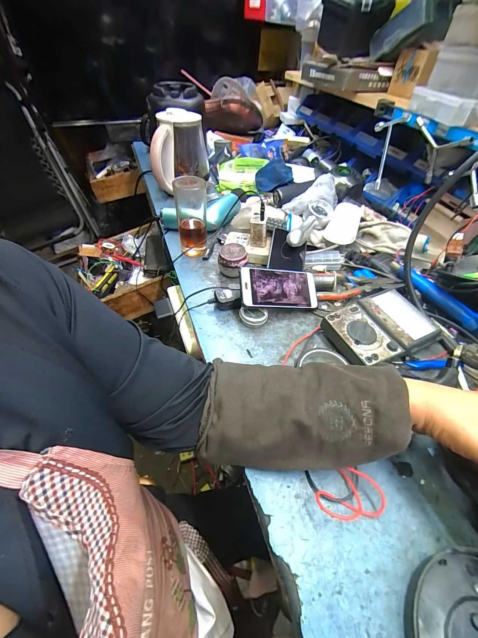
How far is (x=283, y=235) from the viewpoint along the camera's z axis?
0.582 metres

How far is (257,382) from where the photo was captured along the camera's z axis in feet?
1.004

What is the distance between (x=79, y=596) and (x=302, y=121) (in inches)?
51.22

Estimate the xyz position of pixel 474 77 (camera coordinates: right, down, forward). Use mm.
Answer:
(411, -420, 466)

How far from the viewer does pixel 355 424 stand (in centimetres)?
28.2

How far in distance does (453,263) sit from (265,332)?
379mm

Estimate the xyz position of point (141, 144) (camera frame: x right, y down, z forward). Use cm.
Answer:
(-38.8, -69.8, 106.9)

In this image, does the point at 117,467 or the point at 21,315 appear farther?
the point at 117,467

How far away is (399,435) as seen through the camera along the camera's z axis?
0.267m

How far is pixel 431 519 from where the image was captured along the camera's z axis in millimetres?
307

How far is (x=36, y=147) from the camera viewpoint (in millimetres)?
1428

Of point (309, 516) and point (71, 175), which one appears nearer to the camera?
point (309, 516)

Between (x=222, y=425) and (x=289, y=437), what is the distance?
0.245ft

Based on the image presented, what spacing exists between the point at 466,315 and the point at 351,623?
484 mm

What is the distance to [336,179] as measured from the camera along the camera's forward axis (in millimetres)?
729

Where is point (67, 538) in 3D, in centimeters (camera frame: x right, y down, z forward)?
(-11.2, 14.3, 17.4)

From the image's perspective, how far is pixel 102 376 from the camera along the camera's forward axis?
0.236 meters

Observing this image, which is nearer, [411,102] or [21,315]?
[21,315]

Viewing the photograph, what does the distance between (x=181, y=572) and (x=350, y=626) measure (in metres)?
0.188

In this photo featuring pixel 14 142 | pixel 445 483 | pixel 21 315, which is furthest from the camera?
pixel 14 142

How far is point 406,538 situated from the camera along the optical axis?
294 millimetres

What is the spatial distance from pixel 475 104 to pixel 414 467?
1.966 feet

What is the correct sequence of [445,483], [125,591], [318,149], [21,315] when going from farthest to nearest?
[318,149] > [445,483] > [125,591] > [21,315]
